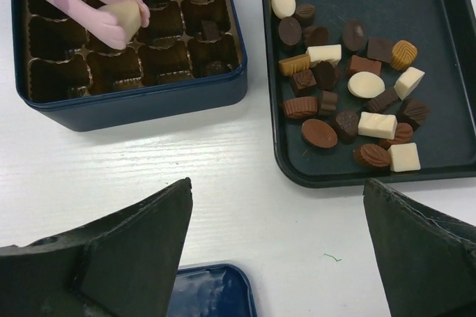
Operator: What distance lies between the black tray at (x=419, y=13) and the tips of the gripper?
Options: 652 millimeters | 330 millimeters
Robot: 330 millimeters
Operator: Need the left-right offset of the pink tweezers at (x=97, y=21) wrt the fingertips.
Options: 118 millimeters to the left | 118 millimeters to the right
Robot: 118 millimeters to the left
Operator: how far ahead of the gripper tips is the pink tweezers at (x=97, y=21) along its axis
Options: 13 millimeters | 54 millimeters | 27 millimeters | 108 millimeters
Robot: 108 millimeters
